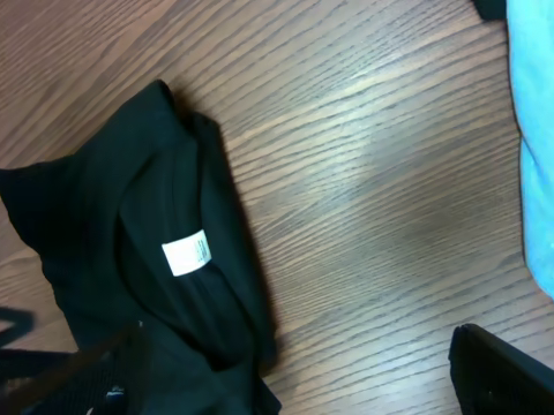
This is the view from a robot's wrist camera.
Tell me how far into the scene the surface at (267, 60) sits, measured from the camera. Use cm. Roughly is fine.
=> ~29 centimeters
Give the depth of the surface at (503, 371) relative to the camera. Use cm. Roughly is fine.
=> ~7 centimeters
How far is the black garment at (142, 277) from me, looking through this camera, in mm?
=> ~319 millimeters
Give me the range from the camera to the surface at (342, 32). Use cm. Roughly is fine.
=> ~27 centimeters
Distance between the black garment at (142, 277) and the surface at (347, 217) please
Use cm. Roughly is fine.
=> ~18 centimeters
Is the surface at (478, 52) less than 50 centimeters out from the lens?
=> Yes
